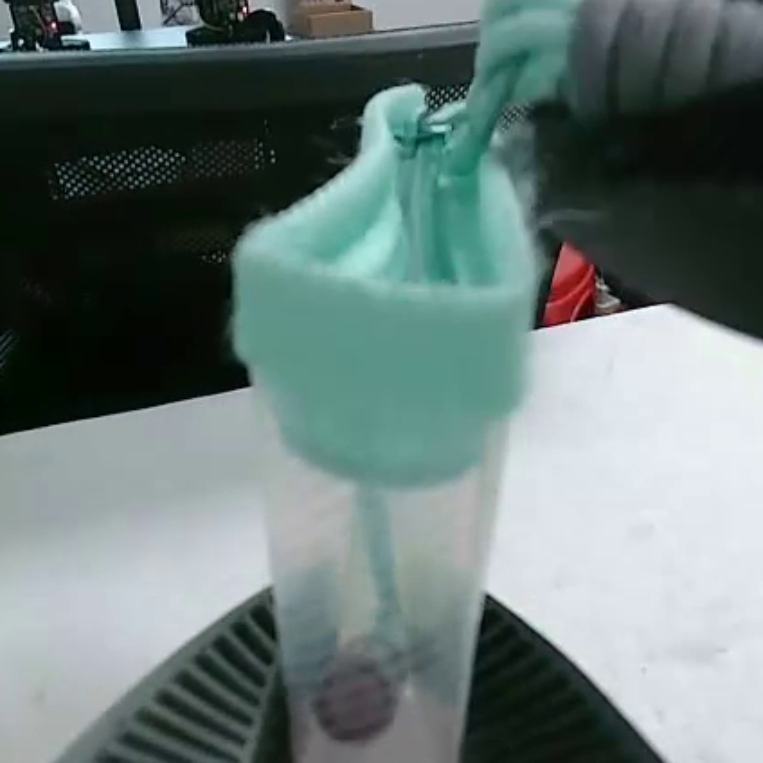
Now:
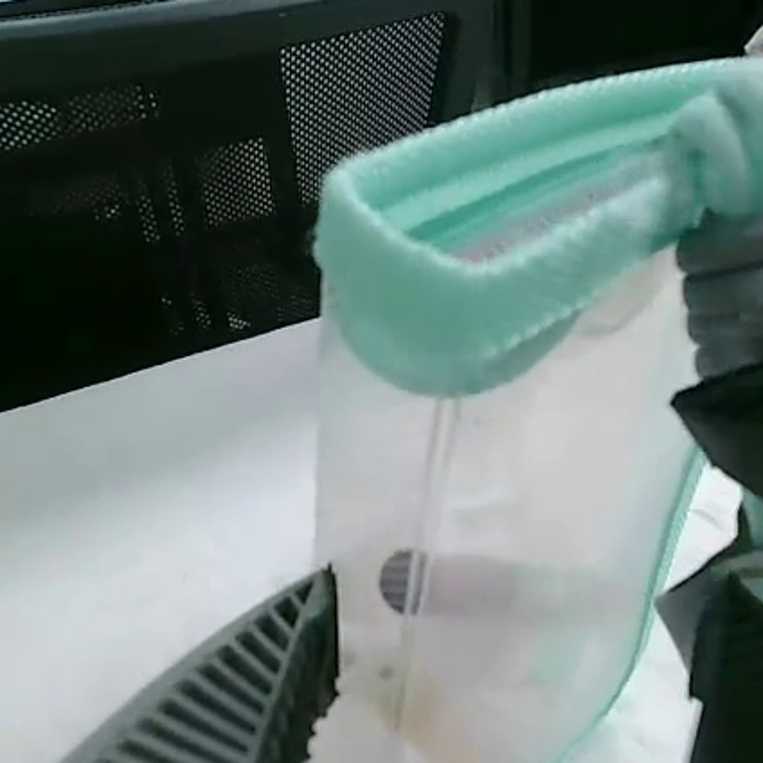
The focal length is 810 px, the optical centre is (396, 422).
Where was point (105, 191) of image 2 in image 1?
[212, 231]
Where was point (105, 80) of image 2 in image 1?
[227, 130]
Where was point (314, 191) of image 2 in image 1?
hidden
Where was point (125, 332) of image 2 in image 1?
[213, 363]
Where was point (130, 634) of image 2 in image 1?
hidden
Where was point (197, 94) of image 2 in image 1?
[305, 149]
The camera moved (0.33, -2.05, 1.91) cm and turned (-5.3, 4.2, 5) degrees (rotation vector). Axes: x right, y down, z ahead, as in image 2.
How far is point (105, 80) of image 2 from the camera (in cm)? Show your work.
Match in image 1: (227, 130)
Lens distortion: small
Corrected for the turn = (227, 130) rotated by (5.3, -4.2, -5) degrees = (126, 55)
Parallax in y = 55 − 80 = -25 px
Pixels from centre = 55 − 422 = -367 px
Depth = (focal length × move down − pixels from centre × move ahead) ÷ parallax = (810 × (-2.05) − (-367) × 1.91) ÷ (-25) = (-1660.5 − (-700.97)) ÷ (-25) = -959.53 ÷ (-25) = 38.4 cm
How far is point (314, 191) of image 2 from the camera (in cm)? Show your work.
Match in image 1: hidden, so can't triangulate
Estimated depth ≈ 52.1 cm
